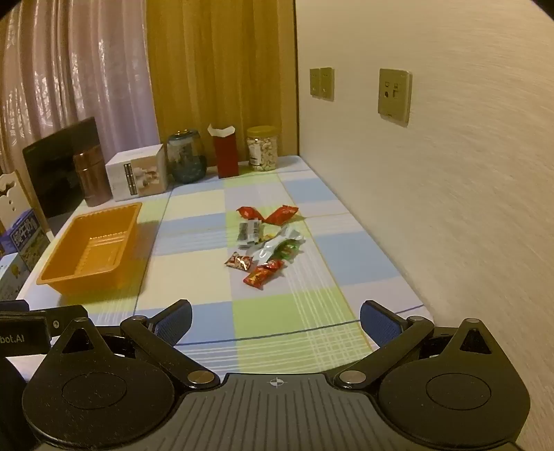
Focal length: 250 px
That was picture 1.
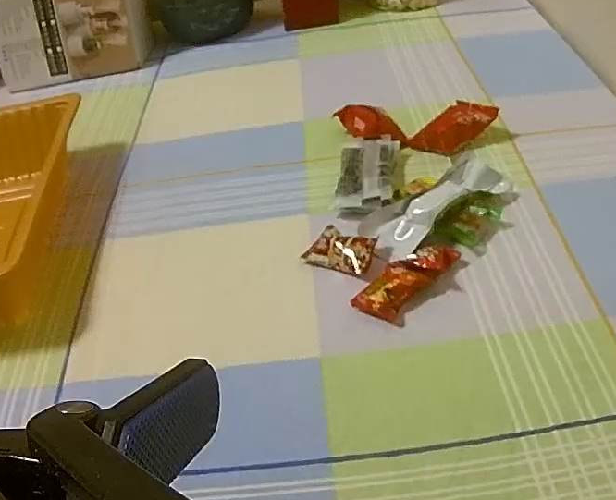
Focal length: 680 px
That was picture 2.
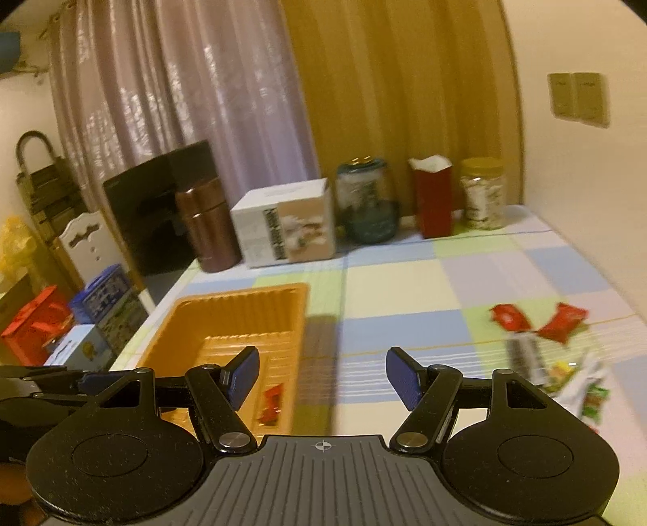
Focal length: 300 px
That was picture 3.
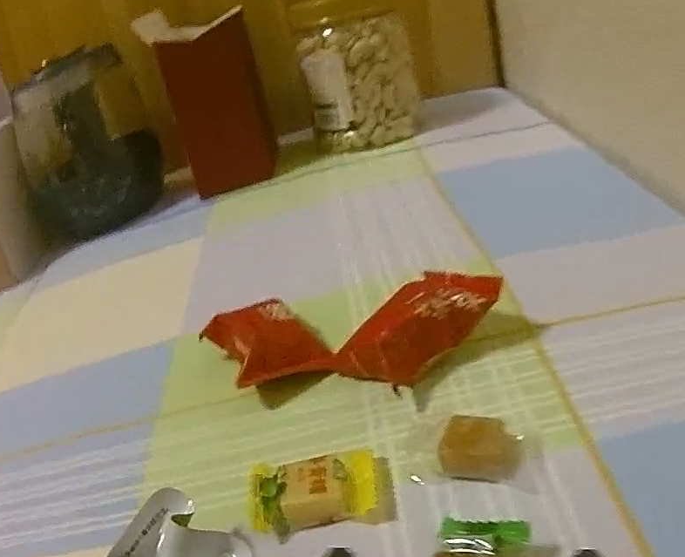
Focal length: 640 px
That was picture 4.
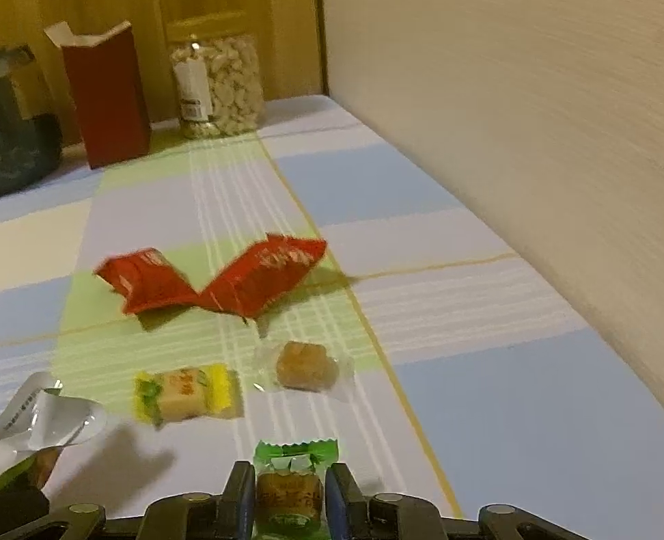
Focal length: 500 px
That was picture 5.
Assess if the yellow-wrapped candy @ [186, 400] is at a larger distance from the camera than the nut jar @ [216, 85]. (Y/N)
N.
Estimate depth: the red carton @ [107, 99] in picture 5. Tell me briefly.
Estimated at 47.7 centimetres.
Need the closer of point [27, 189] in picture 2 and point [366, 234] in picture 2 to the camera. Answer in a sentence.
That would be point [366, 234] in picture 2.
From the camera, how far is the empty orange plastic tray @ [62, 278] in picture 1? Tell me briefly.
Estimated at 35.8 centimetres.
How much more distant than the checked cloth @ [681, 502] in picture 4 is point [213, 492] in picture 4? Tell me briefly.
6.5 centimetres more distance.
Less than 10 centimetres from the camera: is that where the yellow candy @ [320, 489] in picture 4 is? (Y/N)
N.
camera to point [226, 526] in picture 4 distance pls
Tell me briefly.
Looks like 22.1 centimetres.
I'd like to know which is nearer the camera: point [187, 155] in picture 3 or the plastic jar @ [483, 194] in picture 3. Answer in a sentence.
That would be the plastic jar @ [483, 194] in picture 3.
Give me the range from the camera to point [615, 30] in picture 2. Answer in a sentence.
I'd estimate 57.2 centimetres.
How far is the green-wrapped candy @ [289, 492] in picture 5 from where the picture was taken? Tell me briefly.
Estimated at 12.3 centimetres.
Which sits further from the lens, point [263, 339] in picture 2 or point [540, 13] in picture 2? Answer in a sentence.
Point [540, 13] in picture 2 is more distant.
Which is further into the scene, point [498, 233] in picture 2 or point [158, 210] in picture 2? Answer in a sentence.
I'd go with point [158, 210] in picture 2.
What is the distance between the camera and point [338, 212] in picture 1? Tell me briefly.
Somewhere near 60.4 centimetres.
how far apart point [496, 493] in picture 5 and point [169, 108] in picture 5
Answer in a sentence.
It comes to 60.2 centimetres.
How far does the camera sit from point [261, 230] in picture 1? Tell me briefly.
54.2 centimetres from the camera.
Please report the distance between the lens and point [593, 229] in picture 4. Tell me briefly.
34.2 centimetres from the camera.
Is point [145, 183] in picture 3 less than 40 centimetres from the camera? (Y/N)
N.
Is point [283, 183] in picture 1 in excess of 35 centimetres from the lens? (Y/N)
Y.
